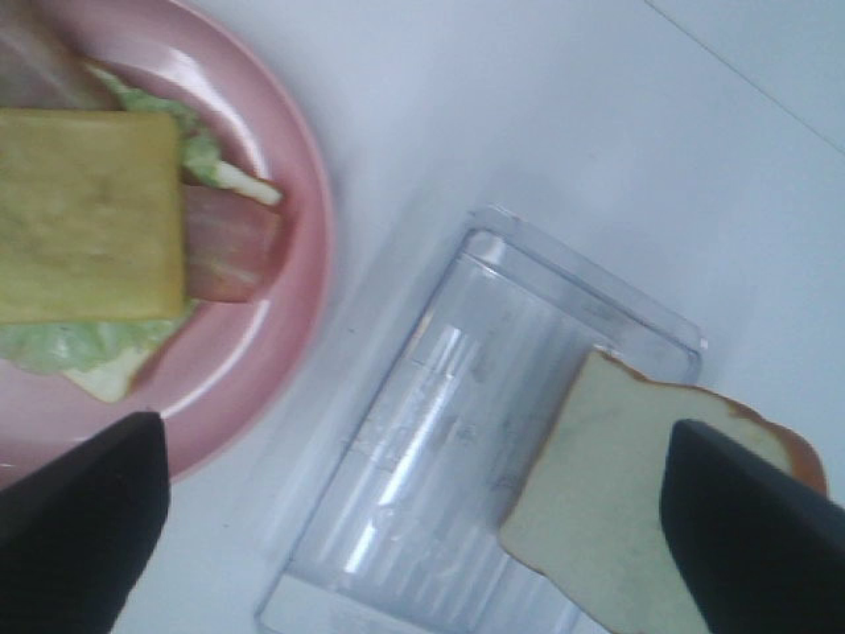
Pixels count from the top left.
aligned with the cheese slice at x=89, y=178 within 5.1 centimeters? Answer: No.
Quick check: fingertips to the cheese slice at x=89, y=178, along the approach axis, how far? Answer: Approximately 14.8 centimeters.
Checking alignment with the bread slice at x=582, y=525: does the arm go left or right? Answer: Right.
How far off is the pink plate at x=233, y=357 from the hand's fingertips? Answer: Approximately 18.8 centimeters.
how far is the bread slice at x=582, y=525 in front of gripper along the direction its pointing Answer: Approximately 12.8 centimeters.
